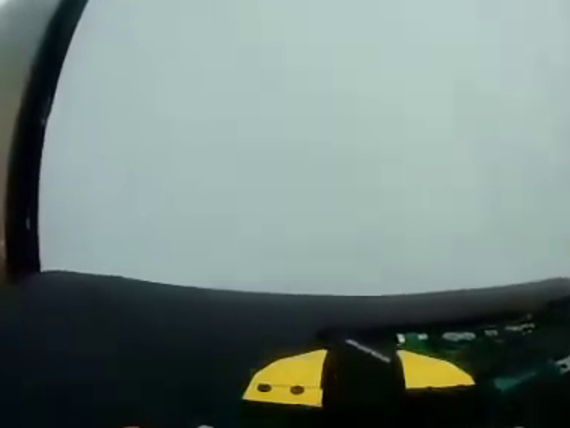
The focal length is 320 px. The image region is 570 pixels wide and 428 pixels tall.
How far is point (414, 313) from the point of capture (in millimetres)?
359

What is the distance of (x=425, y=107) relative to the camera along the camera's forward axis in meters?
0.529

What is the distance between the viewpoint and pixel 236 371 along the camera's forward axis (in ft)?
0.685

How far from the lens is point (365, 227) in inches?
20.92

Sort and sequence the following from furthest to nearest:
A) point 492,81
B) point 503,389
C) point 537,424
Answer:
point 492,81, point 503,389, point 537,424

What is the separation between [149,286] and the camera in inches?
18.17

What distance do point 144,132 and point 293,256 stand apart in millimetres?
326

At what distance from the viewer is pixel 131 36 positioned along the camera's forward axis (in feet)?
1.556

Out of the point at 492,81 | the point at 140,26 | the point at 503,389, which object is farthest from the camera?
the point at 492,81

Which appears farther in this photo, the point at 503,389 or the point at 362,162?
the point at 362,162

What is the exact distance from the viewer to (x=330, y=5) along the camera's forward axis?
0.502 meters

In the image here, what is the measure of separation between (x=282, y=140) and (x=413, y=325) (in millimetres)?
348

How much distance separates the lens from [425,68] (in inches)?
20.62

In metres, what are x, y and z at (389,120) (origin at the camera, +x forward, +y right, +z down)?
(0.524, 0.179, -0.166)

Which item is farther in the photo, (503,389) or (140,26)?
(140,26)

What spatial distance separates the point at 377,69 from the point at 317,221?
0.963 feet

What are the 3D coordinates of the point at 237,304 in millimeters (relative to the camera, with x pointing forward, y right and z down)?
(409, -66, 117)

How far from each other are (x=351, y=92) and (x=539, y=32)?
615 mm

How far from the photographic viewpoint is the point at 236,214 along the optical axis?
51.0 centimetres

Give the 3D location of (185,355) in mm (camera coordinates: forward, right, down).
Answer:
(230, -86, 110)

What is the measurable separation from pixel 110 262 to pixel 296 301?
330mm

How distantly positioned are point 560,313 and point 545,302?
6.8 cm
